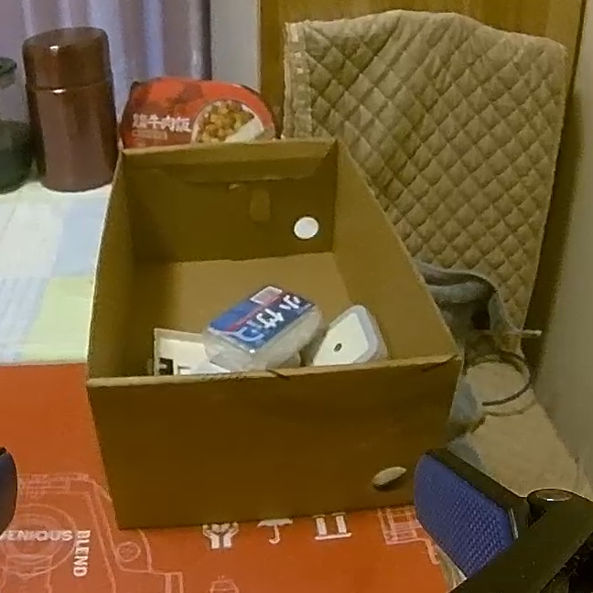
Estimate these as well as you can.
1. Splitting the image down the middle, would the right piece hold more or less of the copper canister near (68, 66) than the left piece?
Less.
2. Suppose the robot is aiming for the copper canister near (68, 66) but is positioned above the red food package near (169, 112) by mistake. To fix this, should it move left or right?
Left.
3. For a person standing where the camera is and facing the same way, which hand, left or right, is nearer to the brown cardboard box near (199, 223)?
Left.
